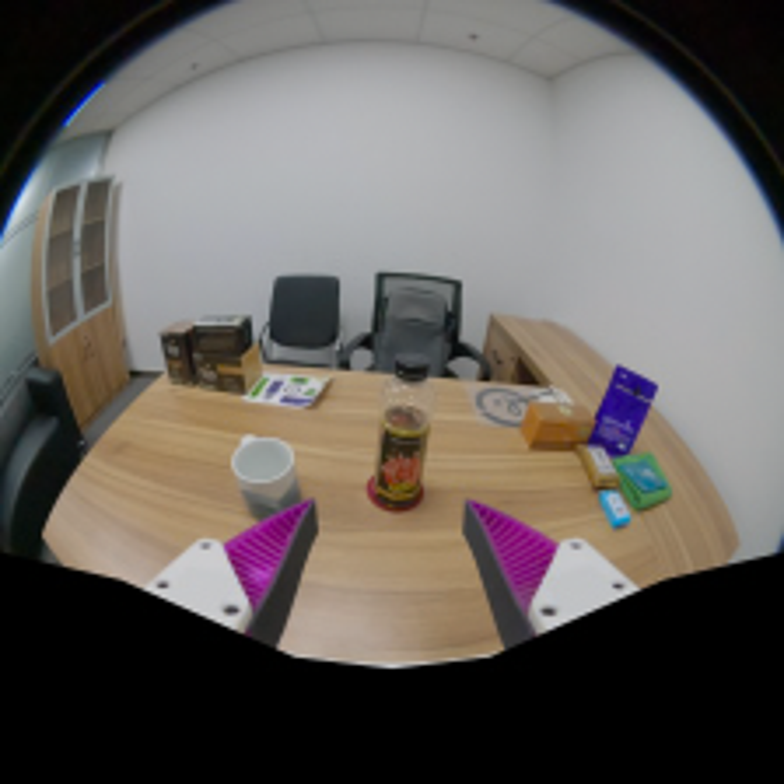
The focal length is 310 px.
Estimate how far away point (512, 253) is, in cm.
159.7
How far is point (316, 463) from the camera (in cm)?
50.5
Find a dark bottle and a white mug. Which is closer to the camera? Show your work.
Dark bottle: at (407, 397), depth ≈ 35.8 cm
White mug: at (264, 470), depth ≈ 42.8 cm
Compare the depths: 35.8 < 42.8
Answer: dark bottle
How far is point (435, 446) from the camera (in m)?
0.57
